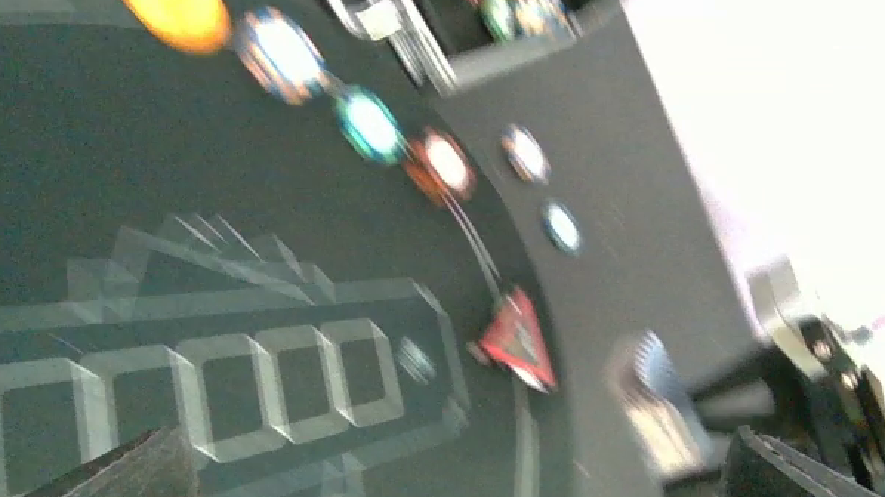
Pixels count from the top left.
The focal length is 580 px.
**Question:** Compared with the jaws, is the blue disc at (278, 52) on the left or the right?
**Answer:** Left

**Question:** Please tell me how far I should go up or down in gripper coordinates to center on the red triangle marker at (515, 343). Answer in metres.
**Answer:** Down 0.140 metres

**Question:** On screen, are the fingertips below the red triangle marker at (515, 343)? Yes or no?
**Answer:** Yes

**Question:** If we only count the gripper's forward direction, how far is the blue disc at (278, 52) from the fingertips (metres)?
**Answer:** 0.271 metres

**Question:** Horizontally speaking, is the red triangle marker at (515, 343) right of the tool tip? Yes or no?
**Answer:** Yes

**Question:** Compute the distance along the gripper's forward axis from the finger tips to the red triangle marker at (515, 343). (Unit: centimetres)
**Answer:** 24.9 centimetres

